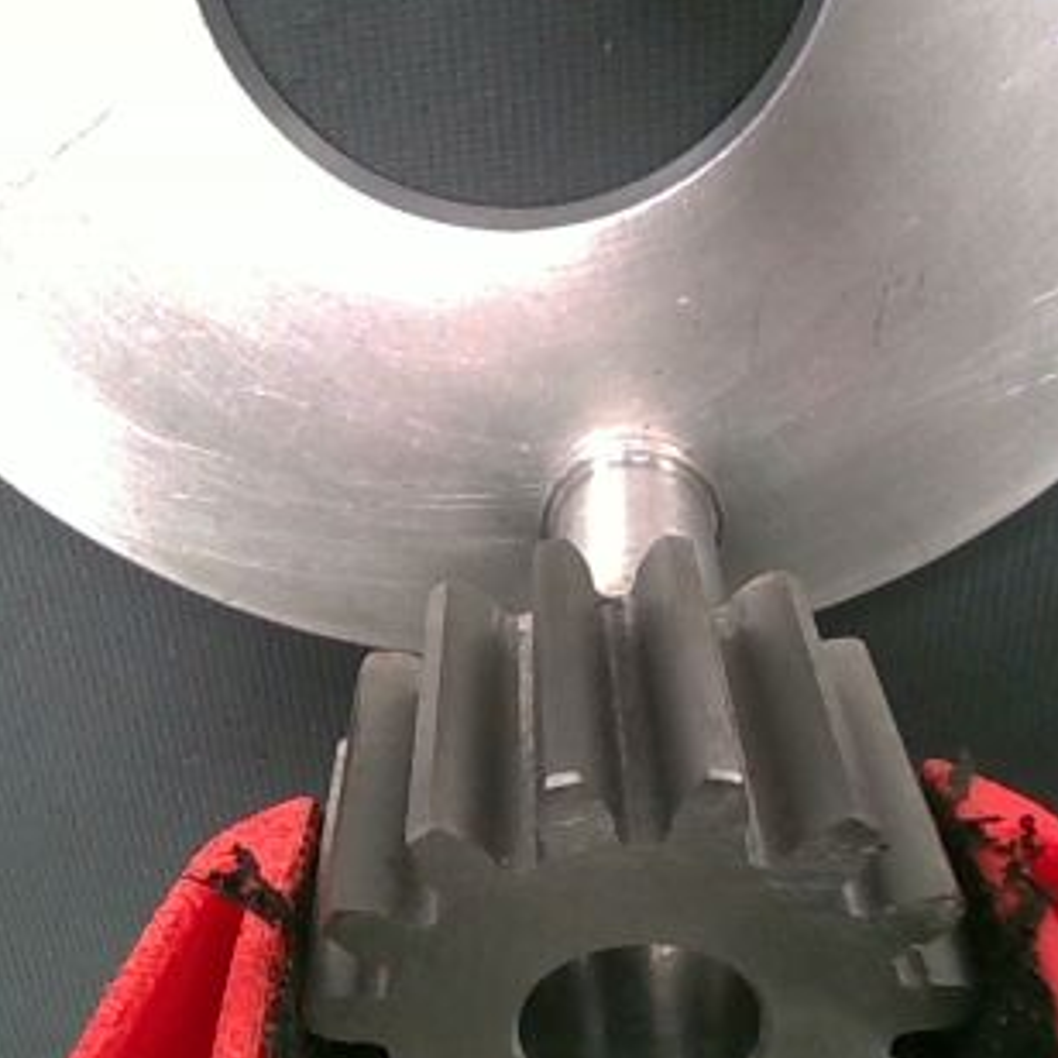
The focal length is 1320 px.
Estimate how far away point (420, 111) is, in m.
0.113
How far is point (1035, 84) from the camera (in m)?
0.102
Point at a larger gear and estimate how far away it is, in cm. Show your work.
Position in the image: (640, 894)
Edge pixels: (320, 891), (949, 872)
Apparent span = √((949 − 320)² + (891 − 872)²) = 629 px
Real span ≈ 3.6 cm
Distance = focal length × real span / apparent span = 1320 × 3.6 / 629 = 7.6 cm
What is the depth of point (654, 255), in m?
0.111
